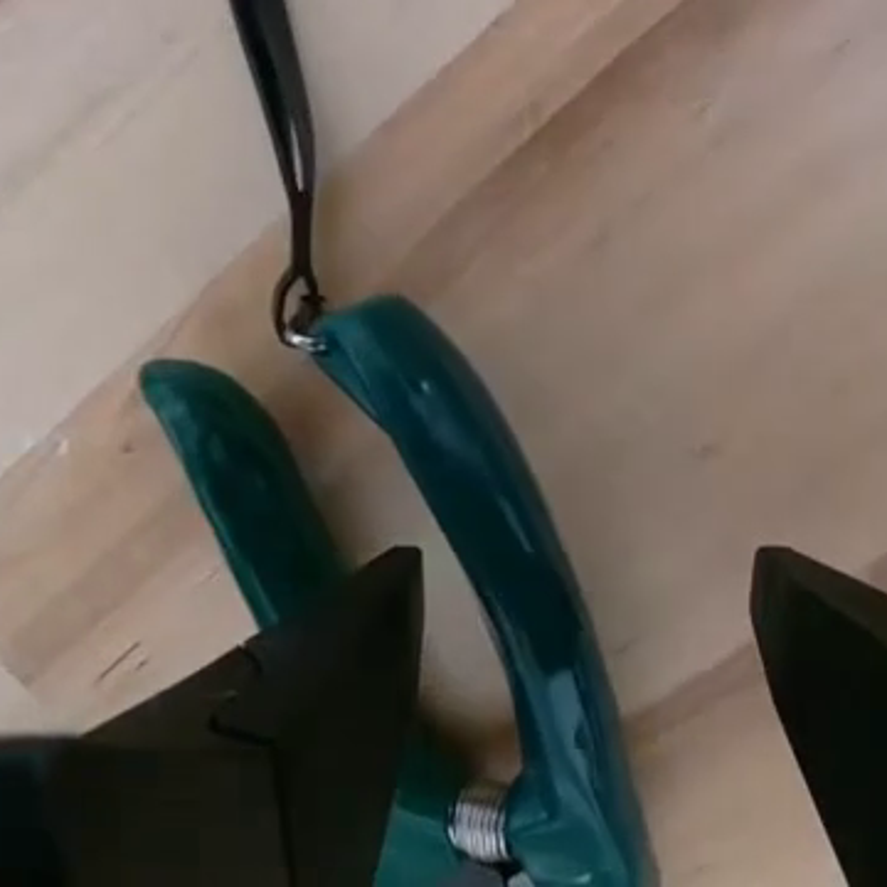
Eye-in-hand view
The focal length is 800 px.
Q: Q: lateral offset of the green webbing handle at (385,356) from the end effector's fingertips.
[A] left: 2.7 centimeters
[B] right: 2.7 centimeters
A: [A] left: 2.7 centimeters
